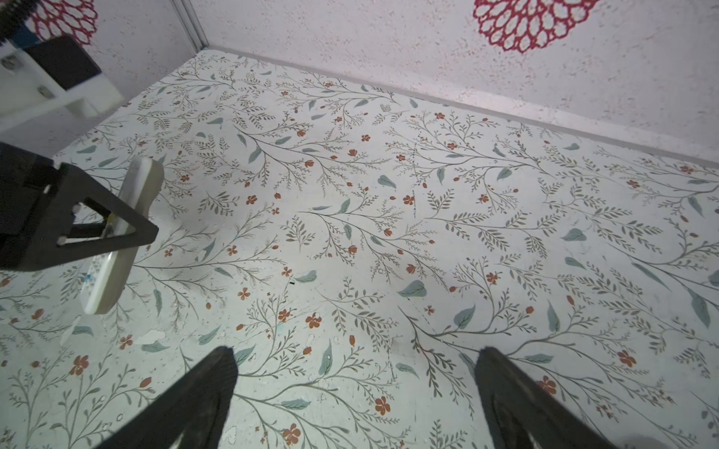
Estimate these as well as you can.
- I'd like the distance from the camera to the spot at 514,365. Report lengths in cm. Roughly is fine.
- I'd estimate 8 centimeters.
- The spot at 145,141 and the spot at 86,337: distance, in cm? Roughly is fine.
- Approximately 32 centimeters.
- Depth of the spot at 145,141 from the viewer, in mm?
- Looks like 459 millimeters.
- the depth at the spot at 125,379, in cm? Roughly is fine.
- The spot at 125,379 sits about 26 centimeters away.
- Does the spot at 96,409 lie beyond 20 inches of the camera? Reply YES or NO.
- NO
